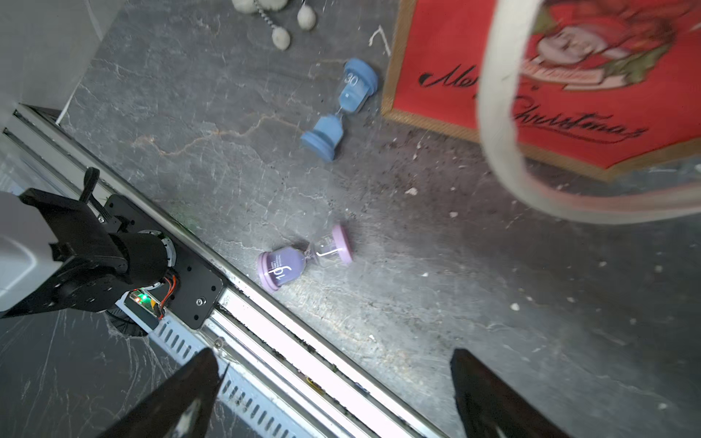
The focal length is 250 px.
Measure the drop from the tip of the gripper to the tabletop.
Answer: 19.7 cm
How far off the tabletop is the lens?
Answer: 29.4 cm
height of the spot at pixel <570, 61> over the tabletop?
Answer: 9.9 cm
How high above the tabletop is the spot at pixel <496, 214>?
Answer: 0.0 cm
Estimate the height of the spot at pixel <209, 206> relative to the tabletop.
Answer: 0.0 cm
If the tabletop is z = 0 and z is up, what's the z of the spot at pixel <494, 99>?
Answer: 17.7 cm
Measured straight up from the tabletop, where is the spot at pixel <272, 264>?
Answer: 3.9 cm
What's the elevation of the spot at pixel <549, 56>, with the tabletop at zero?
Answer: 9.9 cm
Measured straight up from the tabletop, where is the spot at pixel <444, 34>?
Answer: 10.1 cm
